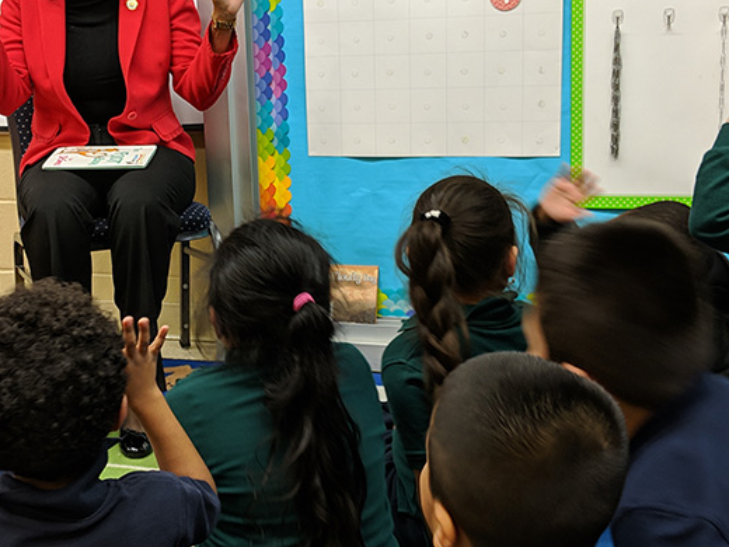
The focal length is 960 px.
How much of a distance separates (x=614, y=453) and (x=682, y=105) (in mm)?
1874

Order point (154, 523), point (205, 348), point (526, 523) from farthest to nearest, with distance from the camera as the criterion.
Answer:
1. point (205, 348)
2. point (154, 523)
3. point (526, 523)

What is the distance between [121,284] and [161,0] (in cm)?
81

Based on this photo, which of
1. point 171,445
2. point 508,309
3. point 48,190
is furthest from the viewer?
point 48,190

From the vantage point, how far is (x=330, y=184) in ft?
9.17

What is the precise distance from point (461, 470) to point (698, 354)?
31 centimetres

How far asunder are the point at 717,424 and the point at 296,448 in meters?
0.55

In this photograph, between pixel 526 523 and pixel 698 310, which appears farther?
pixel 698 310

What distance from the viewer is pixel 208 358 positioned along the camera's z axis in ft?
10.1

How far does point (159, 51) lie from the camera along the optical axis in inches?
102

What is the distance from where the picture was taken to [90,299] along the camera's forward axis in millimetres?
1102

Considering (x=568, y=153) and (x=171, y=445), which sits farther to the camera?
(x=568, y=153)

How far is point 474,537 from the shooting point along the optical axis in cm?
85

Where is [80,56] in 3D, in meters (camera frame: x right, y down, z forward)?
(-0.79, -0.60, 2.58)

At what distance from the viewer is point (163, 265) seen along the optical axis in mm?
2406

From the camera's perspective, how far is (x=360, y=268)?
9.35ft

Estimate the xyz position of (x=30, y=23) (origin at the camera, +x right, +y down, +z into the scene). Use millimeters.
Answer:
(-924, -693, 2565)

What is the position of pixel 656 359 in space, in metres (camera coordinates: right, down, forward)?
(0.28, 0.08, 0.97)

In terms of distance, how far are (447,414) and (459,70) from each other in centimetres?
189

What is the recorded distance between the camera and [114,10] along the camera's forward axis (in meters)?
2.61

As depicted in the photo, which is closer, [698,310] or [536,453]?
[536,453]

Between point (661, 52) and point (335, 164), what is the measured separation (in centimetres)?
91

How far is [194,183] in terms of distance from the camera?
2.56 m
